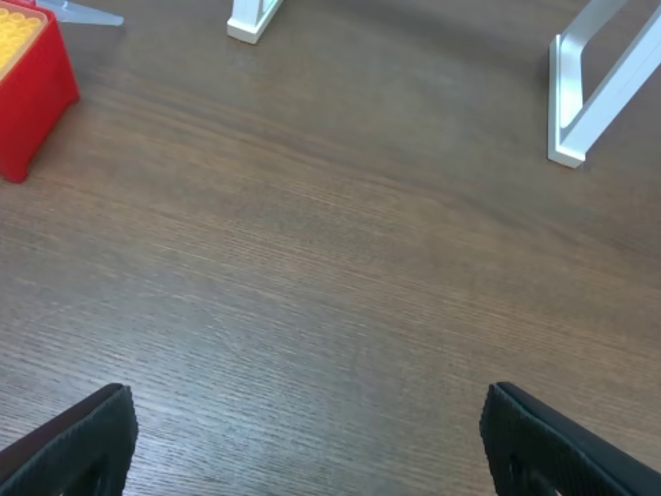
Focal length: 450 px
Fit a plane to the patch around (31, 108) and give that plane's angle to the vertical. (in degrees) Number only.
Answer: 1
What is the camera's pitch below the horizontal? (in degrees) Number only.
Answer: 58
